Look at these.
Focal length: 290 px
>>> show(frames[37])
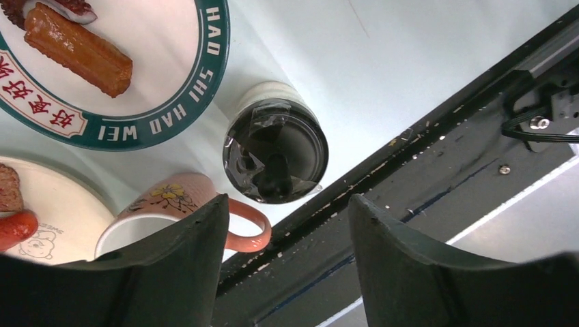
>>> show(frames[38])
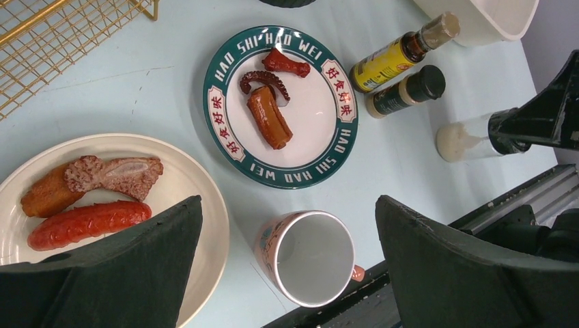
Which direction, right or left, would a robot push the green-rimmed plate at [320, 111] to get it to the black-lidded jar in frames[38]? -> Right.
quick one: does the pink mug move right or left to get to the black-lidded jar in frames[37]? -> Right.
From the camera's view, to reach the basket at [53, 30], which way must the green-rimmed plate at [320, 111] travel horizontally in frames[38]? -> Left.
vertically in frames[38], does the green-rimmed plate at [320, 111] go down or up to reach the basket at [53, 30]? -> Up.
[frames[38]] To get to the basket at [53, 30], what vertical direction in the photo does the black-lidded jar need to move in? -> Up.
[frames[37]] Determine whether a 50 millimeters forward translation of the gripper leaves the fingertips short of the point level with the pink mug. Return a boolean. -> False
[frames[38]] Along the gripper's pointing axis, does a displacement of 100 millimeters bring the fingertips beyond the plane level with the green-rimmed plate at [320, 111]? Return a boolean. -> False
